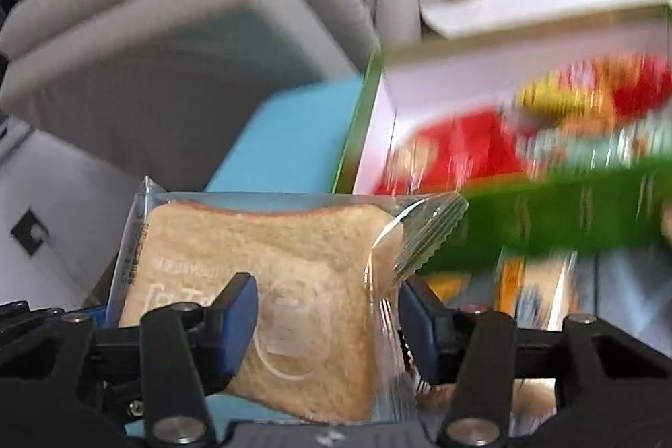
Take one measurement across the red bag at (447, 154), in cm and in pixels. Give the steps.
Actual span ~ 8.2 cm
Endpoints: (385, 168), (514, 140)
Apparent span = sqrt((514 - 385)**2 + (168 - 140)**2) = 132 px
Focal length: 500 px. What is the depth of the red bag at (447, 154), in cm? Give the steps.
Distance = focal length * actual span / apparent span = 500 * 8.2 / 132 = 31.1 cm
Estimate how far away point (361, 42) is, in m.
0.714
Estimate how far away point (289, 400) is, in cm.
13.5
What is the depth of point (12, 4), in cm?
109.9
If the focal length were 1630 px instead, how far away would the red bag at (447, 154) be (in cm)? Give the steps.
Distance = focal length * actual span / apparent span = 1630 * 8.2 / 132 = 101.3 cm
